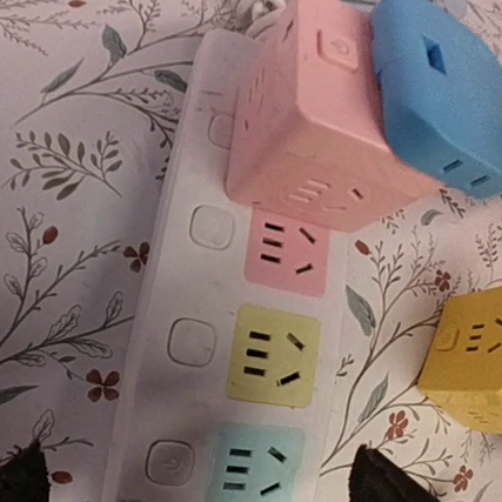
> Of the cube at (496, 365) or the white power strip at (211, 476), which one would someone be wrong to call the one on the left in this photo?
the cube
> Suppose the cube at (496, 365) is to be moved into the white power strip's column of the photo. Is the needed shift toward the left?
yes
